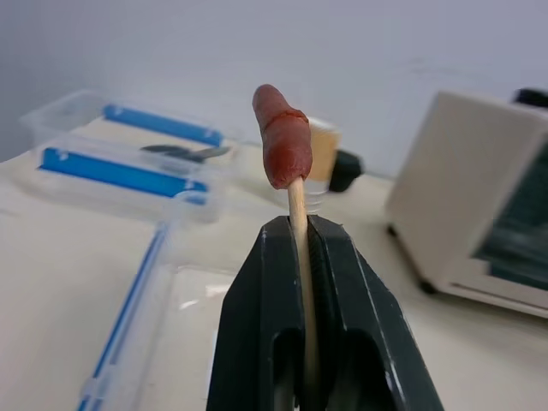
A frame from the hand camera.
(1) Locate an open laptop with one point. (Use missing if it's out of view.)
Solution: missing
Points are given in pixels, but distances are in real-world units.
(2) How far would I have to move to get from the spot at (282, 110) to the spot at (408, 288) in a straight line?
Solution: 24 centimeters
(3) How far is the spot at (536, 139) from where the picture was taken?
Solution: 24 centimeters
